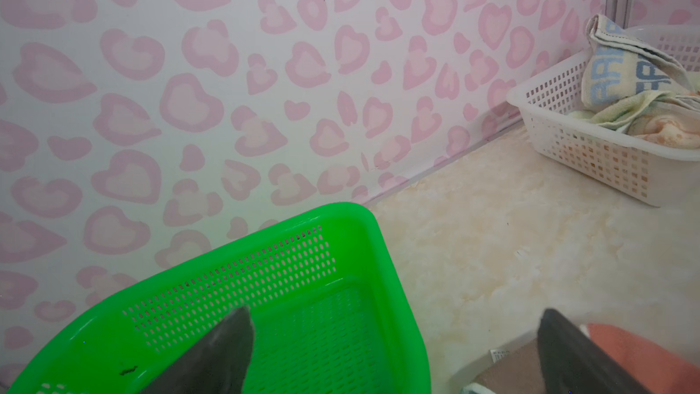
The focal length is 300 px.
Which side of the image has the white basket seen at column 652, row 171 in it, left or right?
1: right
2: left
1: right
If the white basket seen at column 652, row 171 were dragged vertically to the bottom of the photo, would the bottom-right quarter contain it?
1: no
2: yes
2: yes
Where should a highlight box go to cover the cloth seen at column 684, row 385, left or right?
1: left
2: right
2: right
